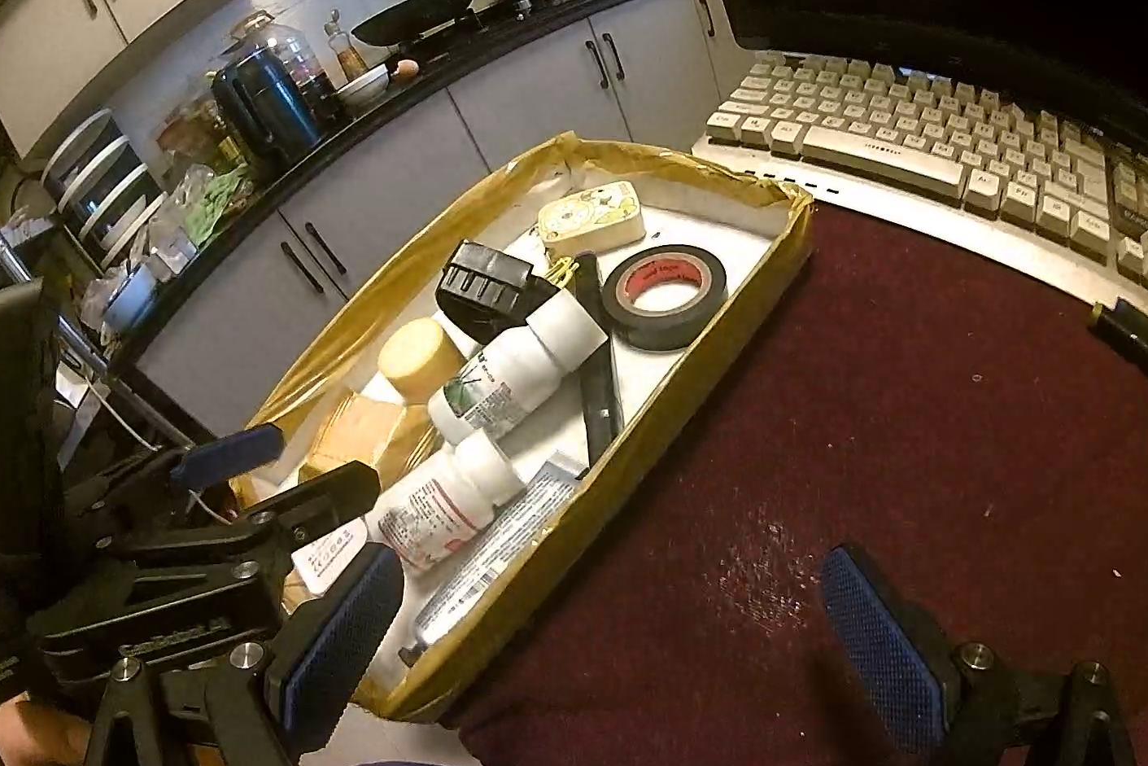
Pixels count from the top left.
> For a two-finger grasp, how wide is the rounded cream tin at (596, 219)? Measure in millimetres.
60 millimetres
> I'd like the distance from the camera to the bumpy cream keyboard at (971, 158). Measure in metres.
0.207 metres
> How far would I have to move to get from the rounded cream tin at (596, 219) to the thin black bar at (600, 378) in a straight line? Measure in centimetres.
11.3 centimetres
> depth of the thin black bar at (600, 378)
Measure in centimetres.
20.7 centimetres
